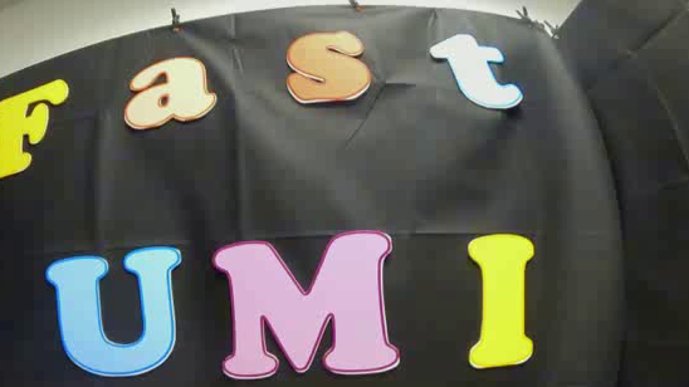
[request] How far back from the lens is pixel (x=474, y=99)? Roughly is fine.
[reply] 0.95 metres
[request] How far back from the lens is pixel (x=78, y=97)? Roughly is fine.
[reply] 0.84 metres
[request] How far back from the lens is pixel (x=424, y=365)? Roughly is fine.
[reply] 0.70 metres
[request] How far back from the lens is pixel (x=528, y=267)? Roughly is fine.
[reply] 0.80 metres
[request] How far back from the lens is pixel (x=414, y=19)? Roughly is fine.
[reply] 1.04 metres
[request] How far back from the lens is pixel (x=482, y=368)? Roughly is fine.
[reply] 0.72 metres
